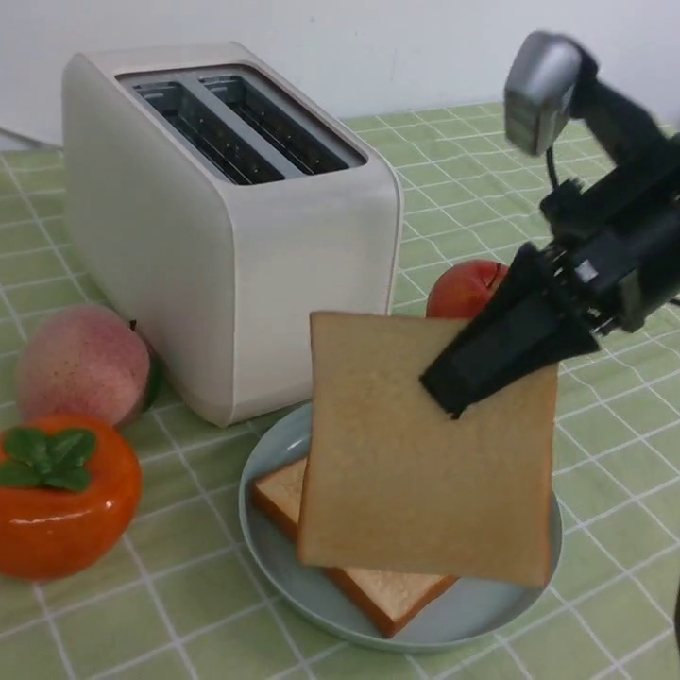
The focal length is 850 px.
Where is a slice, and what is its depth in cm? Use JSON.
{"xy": [427, 484], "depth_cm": 39.5}
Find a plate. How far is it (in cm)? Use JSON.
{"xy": [477, 607], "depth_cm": 45.6}
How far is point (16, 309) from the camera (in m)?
0.58
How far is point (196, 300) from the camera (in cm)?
45.9
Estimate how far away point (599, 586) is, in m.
0.49
